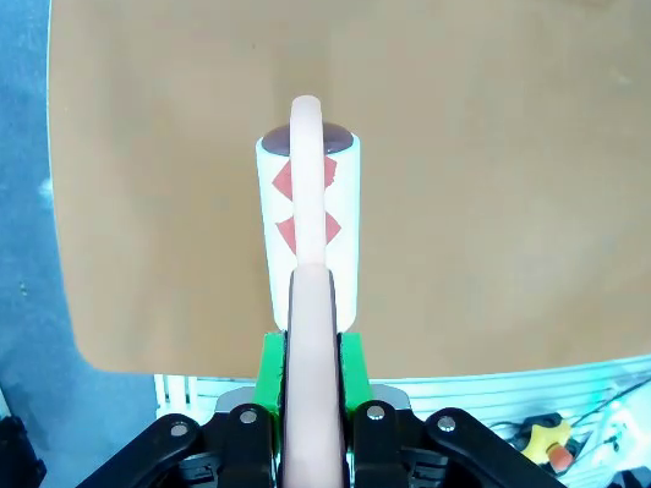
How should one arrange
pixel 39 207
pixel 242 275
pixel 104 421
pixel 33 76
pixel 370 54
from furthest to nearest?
pixel 104 421, pixel 39 207, pixel 33 76, pixel 242 275, pixel 370 54

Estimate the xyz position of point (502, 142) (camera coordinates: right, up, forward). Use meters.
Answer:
(0.174, 0.099, 0.405)

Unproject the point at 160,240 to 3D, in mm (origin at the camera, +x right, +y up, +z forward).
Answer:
(-155, 3, 400)

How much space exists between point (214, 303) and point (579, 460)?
0.84 m

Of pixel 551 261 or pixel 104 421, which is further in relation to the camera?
pixel 104 421

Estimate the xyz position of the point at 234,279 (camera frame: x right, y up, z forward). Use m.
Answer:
(-0.088, -0.035, 0.424)

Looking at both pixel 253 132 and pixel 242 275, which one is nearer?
pixel 253 132

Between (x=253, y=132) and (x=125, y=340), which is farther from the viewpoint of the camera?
(x=125, y=340)

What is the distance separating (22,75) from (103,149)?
1.04 meters

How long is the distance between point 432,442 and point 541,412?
2.439 ft

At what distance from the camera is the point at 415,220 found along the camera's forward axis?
0.42 metres

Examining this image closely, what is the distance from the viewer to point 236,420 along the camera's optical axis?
0.342 ft

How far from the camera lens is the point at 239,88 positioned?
359mm

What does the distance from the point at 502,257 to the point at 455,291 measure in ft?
0.21

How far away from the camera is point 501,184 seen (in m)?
0.42

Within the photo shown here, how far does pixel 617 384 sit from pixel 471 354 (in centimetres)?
47.7

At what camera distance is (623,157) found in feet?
1.40

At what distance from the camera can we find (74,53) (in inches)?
12.72

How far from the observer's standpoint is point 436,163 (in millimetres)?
406

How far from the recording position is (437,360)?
0.49m

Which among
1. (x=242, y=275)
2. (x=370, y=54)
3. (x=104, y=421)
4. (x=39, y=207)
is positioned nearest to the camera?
(x=370, y=54)

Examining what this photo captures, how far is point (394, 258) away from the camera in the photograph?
438mm

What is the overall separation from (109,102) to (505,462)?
15.28 inches
